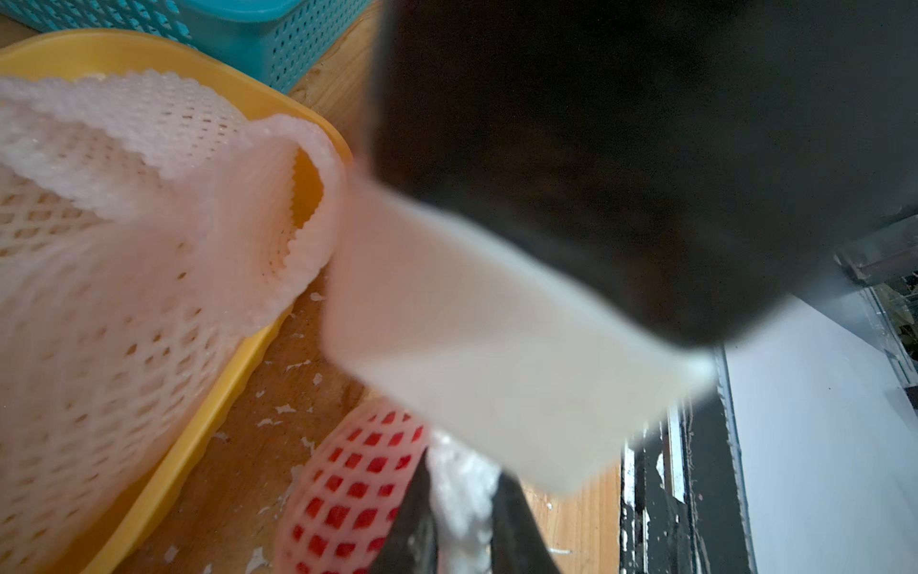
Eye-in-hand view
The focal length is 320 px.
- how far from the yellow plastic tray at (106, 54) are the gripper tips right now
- It measures 27 centimeters.
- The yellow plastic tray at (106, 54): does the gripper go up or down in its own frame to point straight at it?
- Go up.
